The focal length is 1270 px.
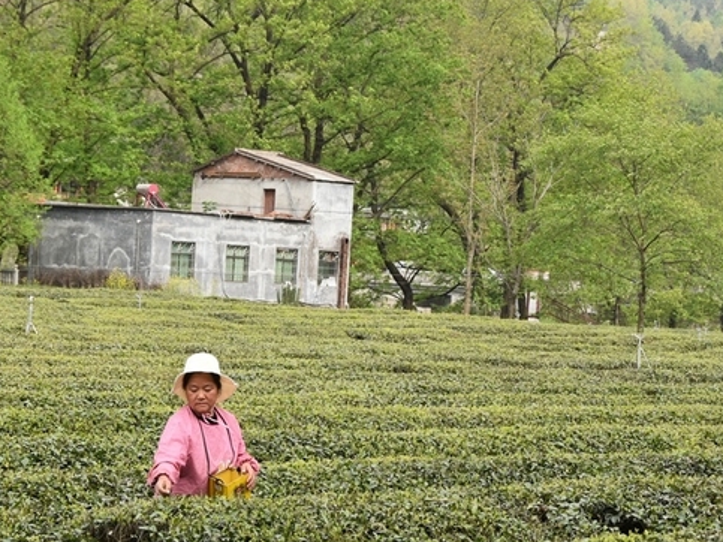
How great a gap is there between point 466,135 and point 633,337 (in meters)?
18.3

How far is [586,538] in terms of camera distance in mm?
8346

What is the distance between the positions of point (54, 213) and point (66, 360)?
23712 millimetres

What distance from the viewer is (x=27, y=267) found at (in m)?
40.4

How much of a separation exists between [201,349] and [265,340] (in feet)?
10.6

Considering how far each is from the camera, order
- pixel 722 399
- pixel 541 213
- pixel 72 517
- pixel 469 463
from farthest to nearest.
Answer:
pixel 541 213, pixel 722 399, pixel 469 463, pixel 72 517

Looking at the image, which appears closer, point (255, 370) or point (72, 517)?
point (72, 517)

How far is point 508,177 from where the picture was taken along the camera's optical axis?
4592 cm

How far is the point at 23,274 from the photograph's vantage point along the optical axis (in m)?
40.4

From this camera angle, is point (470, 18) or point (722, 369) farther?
point (470, 18)

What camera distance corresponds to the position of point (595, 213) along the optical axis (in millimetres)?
40595

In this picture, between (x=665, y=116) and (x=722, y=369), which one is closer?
(x=722, y=369)

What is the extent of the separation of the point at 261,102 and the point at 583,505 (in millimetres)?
39467

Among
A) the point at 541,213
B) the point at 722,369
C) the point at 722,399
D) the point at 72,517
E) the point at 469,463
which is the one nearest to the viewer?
the point at 72,517

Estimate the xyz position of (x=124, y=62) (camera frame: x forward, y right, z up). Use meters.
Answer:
(44.60, -8.32, 7.34)

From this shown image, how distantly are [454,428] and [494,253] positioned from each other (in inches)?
1285

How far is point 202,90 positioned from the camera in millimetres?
46167

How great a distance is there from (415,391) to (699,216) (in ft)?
82.3

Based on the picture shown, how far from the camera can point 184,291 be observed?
39.5m

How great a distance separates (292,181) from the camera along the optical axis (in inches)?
1705

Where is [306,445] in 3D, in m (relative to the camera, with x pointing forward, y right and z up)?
(11.90, -0.52, -1.64)

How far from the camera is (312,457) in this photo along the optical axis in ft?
37.8

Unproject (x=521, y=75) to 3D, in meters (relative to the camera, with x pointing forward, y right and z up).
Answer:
(49.39, 6.20, 7.56)
